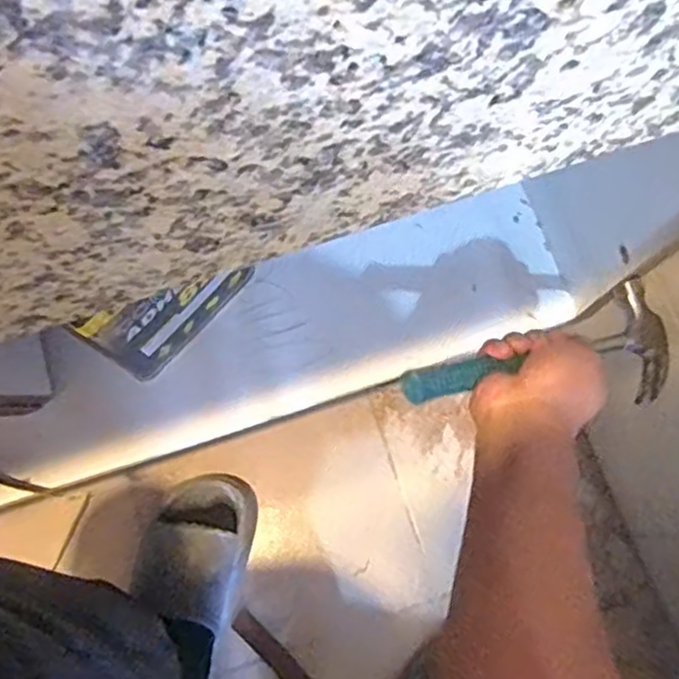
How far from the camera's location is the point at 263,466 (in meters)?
0.842

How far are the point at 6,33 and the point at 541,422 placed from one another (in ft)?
1.319

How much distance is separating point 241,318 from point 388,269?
0.160 m

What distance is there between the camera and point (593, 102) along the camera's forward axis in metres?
0.170

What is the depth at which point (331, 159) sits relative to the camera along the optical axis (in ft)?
0.507

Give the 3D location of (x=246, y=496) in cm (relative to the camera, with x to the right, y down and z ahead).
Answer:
(-11.2, 18.8, 82.9)

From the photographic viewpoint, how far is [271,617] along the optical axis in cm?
79.3

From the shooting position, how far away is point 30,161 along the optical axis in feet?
0.388

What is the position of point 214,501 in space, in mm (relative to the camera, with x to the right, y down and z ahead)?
(-142, 184, 790)

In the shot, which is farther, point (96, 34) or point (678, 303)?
point (678, 303)

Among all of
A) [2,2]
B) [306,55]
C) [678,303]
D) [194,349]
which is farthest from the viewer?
[194,349]

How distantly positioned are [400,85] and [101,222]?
0.069 m

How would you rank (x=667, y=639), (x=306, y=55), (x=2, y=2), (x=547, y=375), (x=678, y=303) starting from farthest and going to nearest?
(x=667, y=639) > (x=678, y=303) > (x=547, y=375) > (x=306, y=55) > (x=2, y=2)

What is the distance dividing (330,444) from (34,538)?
14.57 inches

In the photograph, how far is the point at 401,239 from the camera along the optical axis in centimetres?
73.0

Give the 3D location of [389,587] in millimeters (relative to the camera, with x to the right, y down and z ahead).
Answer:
(57, 283, 796)

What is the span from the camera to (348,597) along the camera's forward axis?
793 millimetres

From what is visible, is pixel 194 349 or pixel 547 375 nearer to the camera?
pixel 547 375

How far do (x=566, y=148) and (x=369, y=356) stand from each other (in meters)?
0.515

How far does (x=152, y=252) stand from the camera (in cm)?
16.9

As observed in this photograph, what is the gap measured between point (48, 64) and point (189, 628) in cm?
70.9

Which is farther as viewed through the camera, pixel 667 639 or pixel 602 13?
pixel 667 639

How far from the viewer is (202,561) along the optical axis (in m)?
0.749
